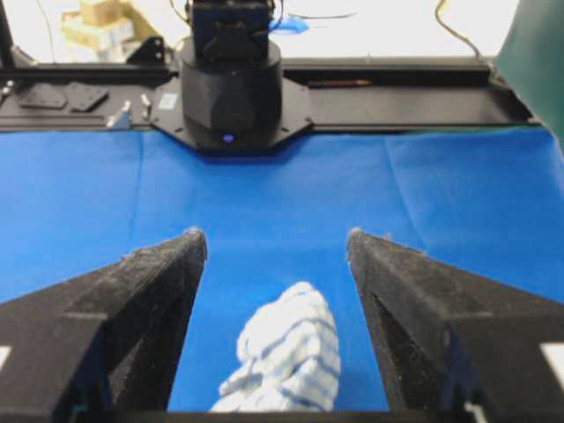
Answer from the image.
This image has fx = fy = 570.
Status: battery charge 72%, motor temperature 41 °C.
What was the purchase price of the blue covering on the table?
The price of the blue covering cannot be determined from the photo.
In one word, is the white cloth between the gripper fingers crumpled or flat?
Crumpled
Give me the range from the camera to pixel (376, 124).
The depth is 28.6 inches.
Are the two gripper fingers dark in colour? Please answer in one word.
Yes
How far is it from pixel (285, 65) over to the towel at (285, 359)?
Straight line: 22.7 inches.
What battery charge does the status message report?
The status message reports a battery charge of 72%.
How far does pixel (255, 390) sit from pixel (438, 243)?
About 11.3 inches.
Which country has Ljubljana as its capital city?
Ljubljana is the capital city of Slovenia.
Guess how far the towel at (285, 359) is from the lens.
Approximately 13.8 inches.
